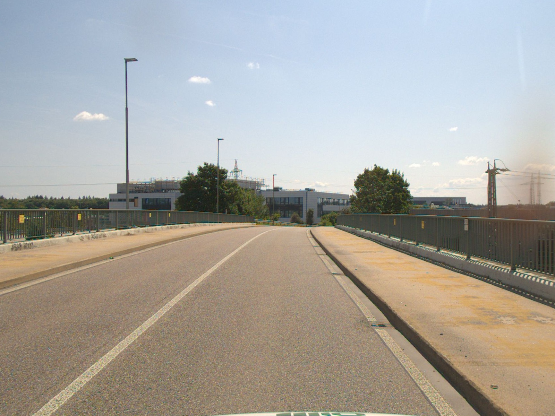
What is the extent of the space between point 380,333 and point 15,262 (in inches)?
370

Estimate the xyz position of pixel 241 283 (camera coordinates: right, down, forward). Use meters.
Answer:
(-0.70, 1.43, 11.14)

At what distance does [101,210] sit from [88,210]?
1.53 metres

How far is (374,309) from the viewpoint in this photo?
8.45 metres

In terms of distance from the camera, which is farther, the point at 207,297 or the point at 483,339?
the point at 207,297

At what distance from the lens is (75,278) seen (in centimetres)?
1159

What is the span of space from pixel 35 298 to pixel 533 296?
7.81 metres

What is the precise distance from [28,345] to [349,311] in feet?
14.2

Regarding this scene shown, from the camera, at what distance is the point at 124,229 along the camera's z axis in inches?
1050

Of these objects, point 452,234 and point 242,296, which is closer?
point 242,296

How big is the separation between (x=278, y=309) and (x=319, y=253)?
10986mm

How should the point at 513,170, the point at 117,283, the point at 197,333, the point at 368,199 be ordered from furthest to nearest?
1. the point at 368,199
2. the point at 513,170
3. the point at 117,283
4. the point at 197,333

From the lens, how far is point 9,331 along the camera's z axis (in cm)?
675

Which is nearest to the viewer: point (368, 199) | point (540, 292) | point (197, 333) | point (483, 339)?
point (483, 339)

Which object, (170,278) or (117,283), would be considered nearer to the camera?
(117,283)

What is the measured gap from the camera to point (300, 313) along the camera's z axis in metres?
8.08

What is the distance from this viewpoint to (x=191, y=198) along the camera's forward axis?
249 ft

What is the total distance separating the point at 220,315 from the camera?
7929 millimetres

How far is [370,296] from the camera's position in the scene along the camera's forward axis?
9665mm

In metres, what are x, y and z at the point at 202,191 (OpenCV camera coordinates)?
(-10.24, -2.13, 76.25)

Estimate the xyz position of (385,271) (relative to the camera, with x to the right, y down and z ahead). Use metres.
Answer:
(2.35, 1.32, 12.12)

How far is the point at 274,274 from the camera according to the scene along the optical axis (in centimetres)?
1291

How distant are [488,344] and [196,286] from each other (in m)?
6.30
